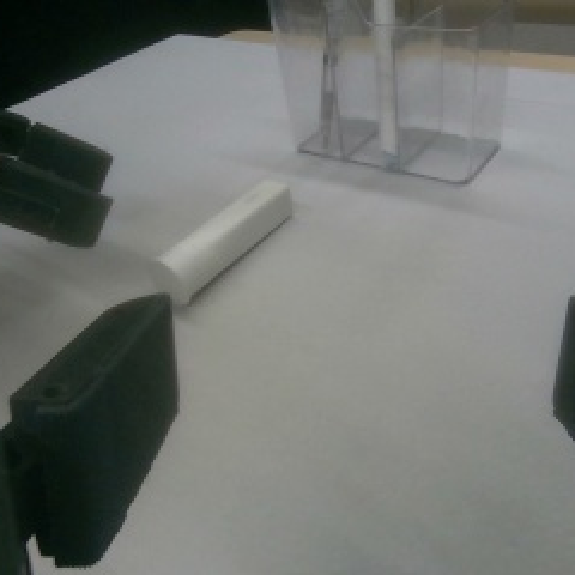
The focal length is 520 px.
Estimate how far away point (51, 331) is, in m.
0.255
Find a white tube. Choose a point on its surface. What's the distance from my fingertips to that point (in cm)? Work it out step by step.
Where the fingertips would meet: at (359, 318), depth ≈ 11.2 cm
White tube: at (192, 262), depth ≈ 24.8 cm
Forward = object depth - fingertip depth = 24.8 - 11.2 = 13.6 cm
Right of the fingertips ≈ -6.8 cm
Down from the fingertips ≈ -1.9 cm
Total distance = sqrt(forward^2 + right^2 + down^2) = sqrt(13.6^2 + (-6.8)^2 + (-1.9)^2) = 15.3 cm
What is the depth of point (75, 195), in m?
0.201
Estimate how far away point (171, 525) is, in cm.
17.2
